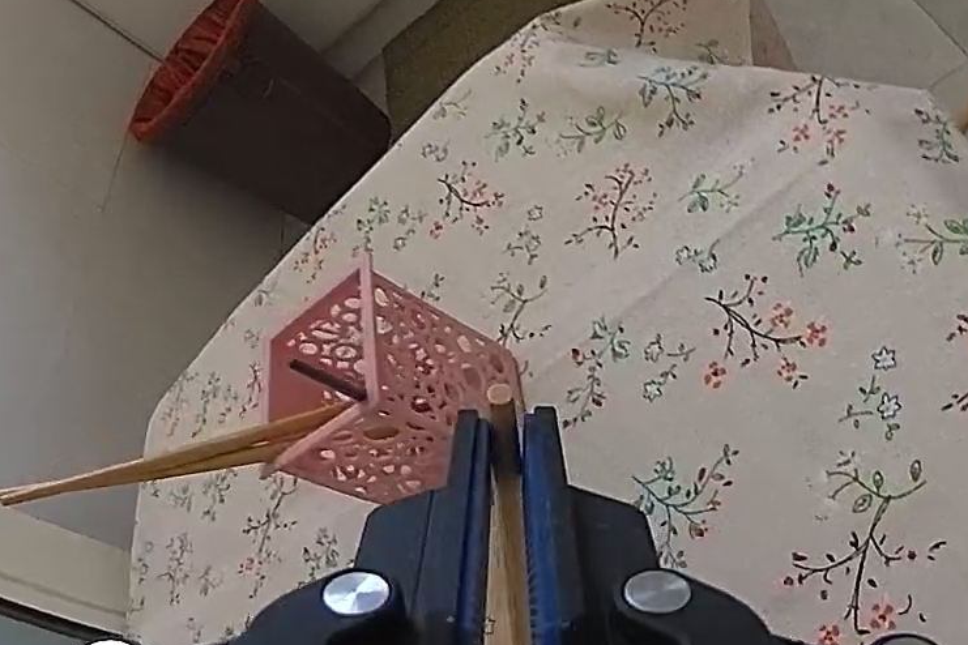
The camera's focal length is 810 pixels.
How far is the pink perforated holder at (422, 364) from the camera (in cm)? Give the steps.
Physical size ≈ 9.5 cm
Edges: (316, 483), (433, 306)
Size in the image = √((433 - 316)² + (483 - 306)²) = 212 px
Depth = focal length × physical size / size in the image = 810 × 9.5 / 212 = 36.3 cm
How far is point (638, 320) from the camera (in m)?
0.363
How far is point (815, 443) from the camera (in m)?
0.278
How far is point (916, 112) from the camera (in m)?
0.336
